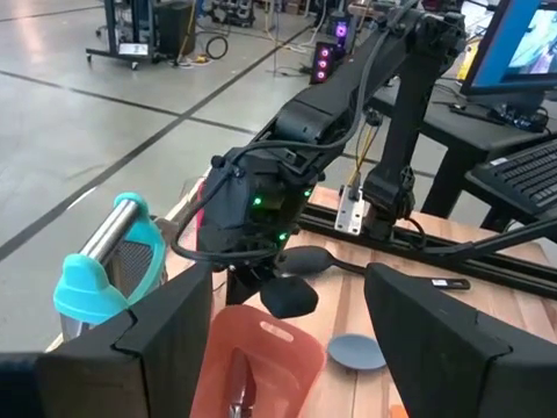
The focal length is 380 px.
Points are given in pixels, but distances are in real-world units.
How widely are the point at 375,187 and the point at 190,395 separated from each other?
63.6cm

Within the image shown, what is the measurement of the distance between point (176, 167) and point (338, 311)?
2072 mm

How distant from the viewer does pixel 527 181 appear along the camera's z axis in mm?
876

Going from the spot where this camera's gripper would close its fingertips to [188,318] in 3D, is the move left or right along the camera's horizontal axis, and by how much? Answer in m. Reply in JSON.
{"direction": "left", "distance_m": 0.023}

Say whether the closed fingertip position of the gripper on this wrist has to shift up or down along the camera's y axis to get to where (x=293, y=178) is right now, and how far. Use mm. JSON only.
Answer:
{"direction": "up", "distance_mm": 50}

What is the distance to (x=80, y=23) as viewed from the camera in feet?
16.161

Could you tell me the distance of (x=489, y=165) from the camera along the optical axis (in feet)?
2.966

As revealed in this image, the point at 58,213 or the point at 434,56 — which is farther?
the point at 58,213

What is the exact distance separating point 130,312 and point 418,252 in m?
0.723

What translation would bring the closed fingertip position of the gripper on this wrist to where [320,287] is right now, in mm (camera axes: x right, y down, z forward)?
(68, 114, 535)

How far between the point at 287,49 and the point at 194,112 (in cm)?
233.5

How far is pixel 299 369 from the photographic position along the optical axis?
1.573 ft

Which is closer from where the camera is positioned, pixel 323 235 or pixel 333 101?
pixel 333 101

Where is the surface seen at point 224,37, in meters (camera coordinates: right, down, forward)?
(-0.698, -2.205, 4.814)

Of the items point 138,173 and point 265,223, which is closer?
point 265,223

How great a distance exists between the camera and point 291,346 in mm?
477

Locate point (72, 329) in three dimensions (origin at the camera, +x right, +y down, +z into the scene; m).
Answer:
(-0.183, 0.107, 0.321)

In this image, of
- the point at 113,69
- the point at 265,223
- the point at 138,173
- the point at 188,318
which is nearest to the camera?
the point at 188,318

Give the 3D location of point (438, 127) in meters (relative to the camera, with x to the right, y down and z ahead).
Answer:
(0.397, -0.204, 0.960)

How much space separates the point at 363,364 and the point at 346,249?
258 millimetres

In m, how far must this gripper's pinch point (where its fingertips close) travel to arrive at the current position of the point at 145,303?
0.046

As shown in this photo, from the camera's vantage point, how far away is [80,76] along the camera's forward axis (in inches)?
138.47

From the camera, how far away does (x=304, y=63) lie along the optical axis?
4.664 meters

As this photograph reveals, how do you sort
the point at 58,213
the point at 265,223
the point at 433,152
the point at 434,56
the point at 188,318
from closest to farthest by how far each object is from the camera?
the point at 188,318 < the point at 265,223 < the point at 434,56 < the point at 58,213 < the point at 433,152

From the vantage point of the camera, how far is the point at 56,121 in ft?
9.092

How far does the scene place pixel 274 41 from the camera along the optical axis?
518.0 centimetres
